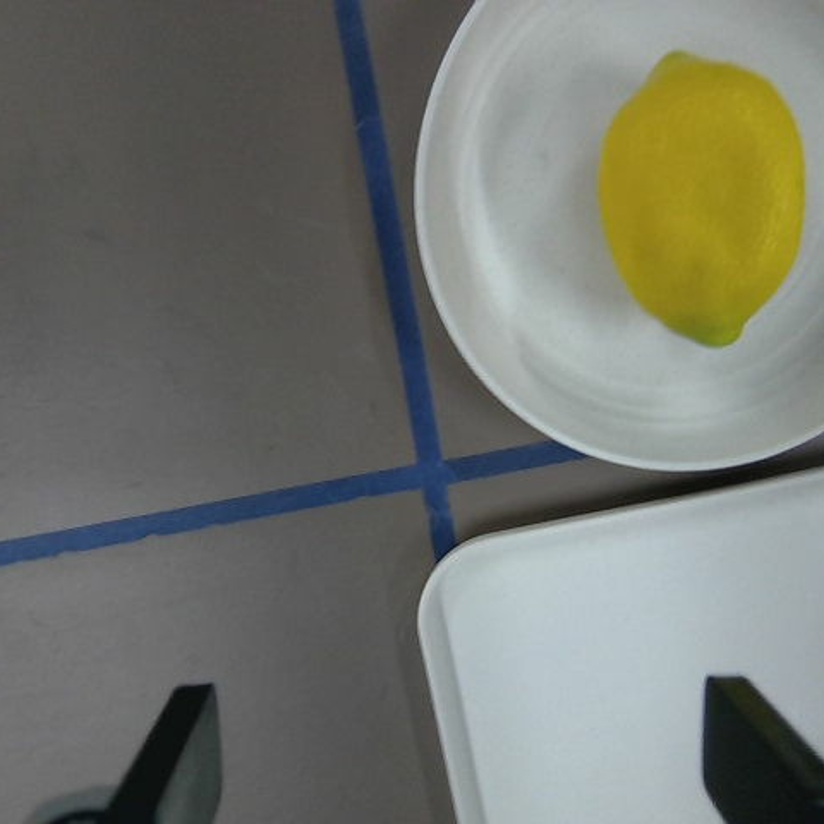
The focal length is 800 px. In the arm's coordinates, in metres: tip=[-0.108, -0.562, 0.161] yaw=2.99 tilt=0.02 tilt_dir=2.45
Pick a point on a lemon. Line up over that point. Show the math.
Lemon: at (704, 158)
Where the gripper would land: (421, 507)
Offset right in the picture ≈ 0.084 m
Offset up in the picture ≈ 0.120 m
Picture right, in the arm's axes = (cos(yaw), sin(yaw)) = (cos(2.99), sin(2.99)) = (-0.989, 0.151)
Picture up, in the arm's axes = (-sin(yaw), cos(yaw)) = (-0.151, -0.989)
Move = offset right * picture right + offset up * picture up = 0.084 * (-0.989, 0.151) + 0.120 * (-0.151, -0.989) = (-0.101, -0.106) m
Target = tip + move = (-0.108, -0.562) + (-0.101, -0.106) = (-0.209, -0.668) m
Distance to move = sqrt((-0.101)^2 + (-0.106)^2) = 0.146 m
Lined up before moving (within 0.02 m)? 0.146 >= 0.02, so no
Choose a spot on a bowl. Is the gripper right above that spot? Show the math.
Bowl: at (539, 313)
Where the gripper would land: (421, 507)
Offset right in the picture ≈ 0.046 m
Offset up in the picture ≈ 0.076 m
Picture right, in the arm's axes = (cos(yaw), sin(yaw)) = (cos(2.99), sin(2.99)) = (-0.989, 0.151)
Picture up, in the arm's axes = (-sin(yaw), cos(yaw)) = (-0.151, -0.989)
Move = offset right * picture right + offset up * picture up = 0.046 * (-0.989, 0.151) + 0.076 * (-0.151, -0.989) = (-0.057, -0.068) m
Target = tip + move = (-0.108, -0.562) + (-0.057, -0.068) = (-0.165, -0.630) m
Distance to move = sqrt((-0.057)^2 + (-0.068)^2) = 0.089 m
Lined up (within 0.02 m)? 0.089 >= 0.02, so no
